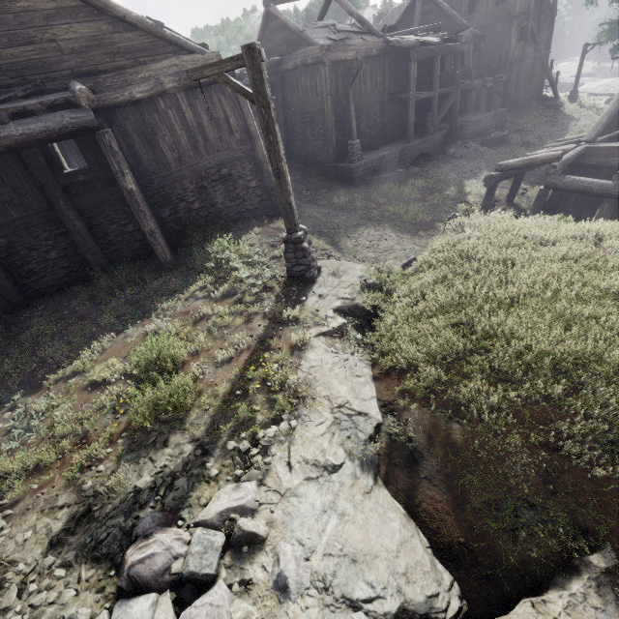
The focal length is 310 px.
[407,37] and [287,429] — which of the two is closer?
[287,429]

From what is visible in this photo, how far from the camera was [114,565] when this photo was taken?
3527mm

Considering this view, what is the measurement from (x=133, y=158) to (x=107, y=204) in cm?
178

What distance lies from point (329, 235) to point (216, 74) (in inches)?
372

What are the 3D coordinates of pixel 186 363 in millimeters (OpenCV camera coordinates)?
(-2447, 1065, 6141)

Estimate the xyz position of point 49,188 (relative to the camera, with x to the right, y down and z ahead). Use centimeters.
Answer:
(-775, -362, 924)

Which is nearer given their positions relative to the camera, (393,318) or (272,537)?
(272,537)

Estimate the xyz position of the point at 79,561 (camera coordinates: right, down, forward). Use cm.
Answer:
(-268, 294, 362)

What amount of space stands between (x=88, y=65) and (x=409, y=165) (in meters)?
18.1

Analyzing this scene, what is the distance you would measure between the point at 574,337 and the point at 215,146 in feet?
39.1

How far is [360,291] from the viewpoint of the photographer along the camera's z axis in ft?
24.0

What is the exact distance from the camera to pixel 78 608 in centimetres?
326

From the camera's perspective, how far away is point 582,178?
11.8 metres

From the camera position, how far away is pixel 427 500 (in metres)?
3.98

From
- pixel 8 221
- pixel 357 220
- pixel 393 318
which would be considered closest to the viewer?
pixel 393 318

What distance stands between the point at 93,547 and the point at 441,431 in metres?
4.60

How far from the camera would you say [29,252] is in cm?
981

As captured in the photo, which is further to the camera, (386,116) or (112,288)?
(386,116)

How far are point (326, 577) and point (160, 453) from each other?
284cm

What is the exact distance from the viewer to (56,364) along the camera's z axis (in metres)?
6.98

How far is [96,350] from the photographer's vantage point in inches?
274

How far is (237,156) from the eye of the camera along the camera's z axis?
467 inches

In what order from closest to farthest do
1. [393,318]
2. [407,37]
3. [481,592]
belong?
[481,592], [393,318], [407,37]
